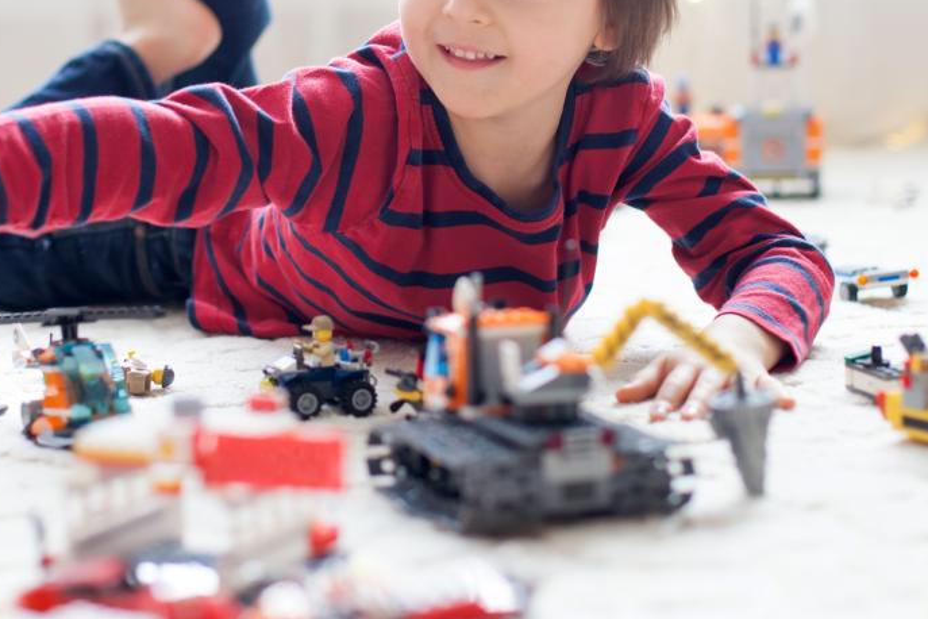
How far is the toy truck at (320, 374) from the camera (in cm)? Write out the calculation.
Endpoints: (264, 380), (376, 380)
Physical size ≈ 7.2 cm
Size in pixels = 376 − 264 = 112 px
Focal length ≈ 1520 px
Distance = focal length × physical size / size in pixels = 1520 × 7.2 / 112 = 97.7 cm
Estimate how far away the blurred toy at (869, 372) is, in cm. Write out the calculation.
Endpoints: (844, 372), (902, 372)
Physical size ≈ 3.8 cm
Size in pixels = 902 − 844 = 58 px
Distance = focal length × physical size / size in pixels = 1520 × 3.8 / 58 = 99.6 cm
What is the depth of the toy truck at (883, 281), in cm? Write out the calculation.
Endpoints: (837, 281), (918, 277)
Physical size ≈ 7.3 cm
Size in pixels = √((918 − 837)² + (281 − 277)²) = 81 px
Distance = focal length × physical size / size in pixels = 1520 × 7.3 / 81 = 137.0 cm
